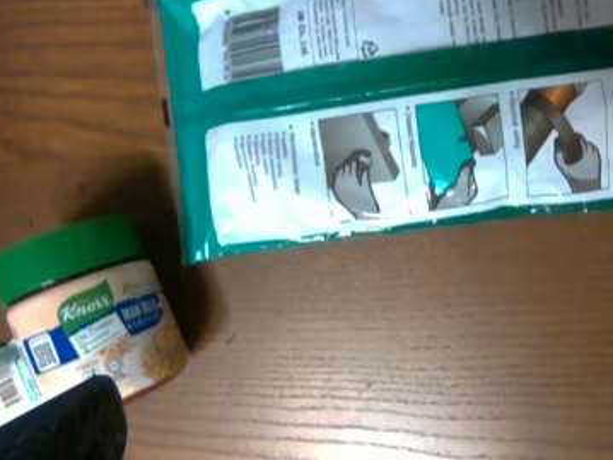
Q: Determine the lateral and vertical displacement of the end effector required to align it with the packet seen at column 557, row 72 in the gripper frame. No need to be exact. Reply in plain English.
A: Needs 8 centimetres right and 3 centimetres up to point at the packet seen at column 557, row 72.
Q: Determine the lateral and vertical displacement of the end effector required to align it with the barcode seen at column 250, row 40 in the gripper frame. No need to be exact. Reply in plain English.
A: Needs 7 centimetres left and 4 centimetres up to point at the barcode seen at column 250, row 40.
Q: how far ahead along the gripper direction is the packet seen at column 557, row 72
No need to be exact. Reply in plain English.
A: Roughly 19 centimetres ahead of the tips.
